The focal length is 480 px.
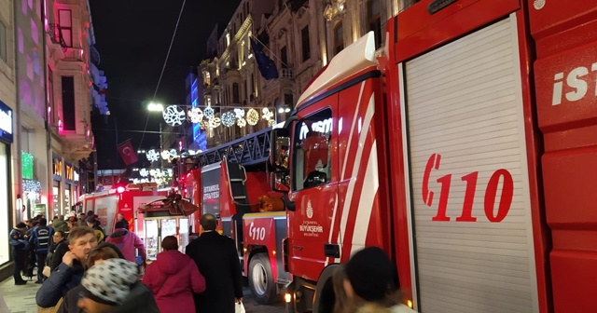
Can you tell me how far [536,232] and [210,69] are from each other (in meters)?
55.7

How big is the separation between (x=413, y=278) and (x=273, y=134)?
101 inches

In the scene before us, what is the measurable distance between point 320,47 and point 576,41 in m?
24.3

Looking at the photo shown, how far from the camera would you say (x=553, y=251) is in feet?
8.92

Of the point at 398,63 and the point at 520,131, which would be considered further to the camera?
the point at 398,63

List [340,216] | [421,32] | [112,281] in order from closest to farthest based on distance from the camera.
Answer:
[112,281]
[421,32]
[340,216]

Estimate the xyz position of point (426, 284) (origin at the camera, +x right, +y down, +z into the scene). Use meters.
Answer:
(0.96, 0.96, 3.59)

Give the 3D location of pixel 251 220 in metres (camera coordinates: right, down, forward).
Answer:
(-0.89, 1.21, 9.08)

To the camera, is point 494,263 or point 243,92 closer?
point 494,263

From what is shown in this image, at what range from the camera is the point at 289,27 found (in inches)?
1209

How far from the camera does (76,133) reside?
27234mm

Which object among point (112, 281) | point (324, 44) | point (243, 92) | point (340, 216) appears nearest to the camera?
point (112, 281)

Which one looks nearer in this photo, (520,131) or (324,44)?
(520,131)

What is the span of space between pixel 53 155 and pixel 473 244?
2581 cm

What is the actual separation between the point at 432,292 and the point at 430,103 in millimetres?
1402

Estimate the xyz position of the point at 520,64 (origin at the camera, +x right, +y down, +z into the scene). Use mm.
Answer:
(1347, -556, 2908)

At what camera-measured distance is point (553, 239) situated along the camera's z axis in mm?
2736

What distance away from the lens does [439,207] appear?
3480 millimetres

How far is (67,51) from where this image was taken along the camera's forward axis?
26797 millimetres

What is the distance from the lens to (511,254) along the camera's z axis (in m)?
2.96

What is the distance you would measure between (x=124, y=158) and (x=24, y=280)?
74.6ft

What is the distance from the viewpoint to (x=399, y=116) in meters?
3.90

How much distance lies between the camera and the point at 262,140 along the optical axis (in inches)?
439
